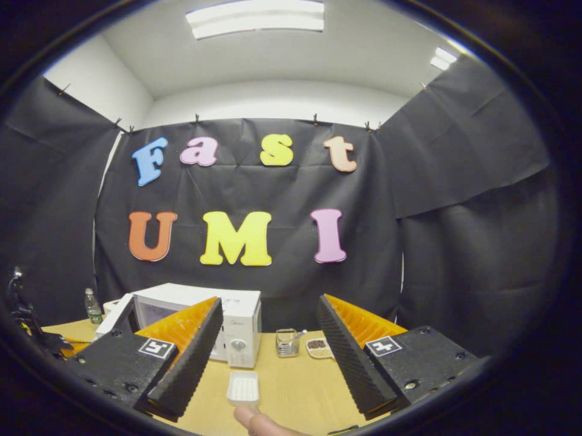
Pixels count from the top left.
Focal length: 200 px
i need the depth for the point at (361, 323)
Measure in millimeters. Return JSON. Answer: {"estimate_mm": 102}
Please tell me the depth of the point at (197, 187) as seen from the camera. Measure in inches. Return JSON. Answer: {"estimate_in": 37.1}
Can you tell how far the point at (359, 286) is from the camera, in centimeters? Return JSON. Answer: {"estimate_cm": 91.0}
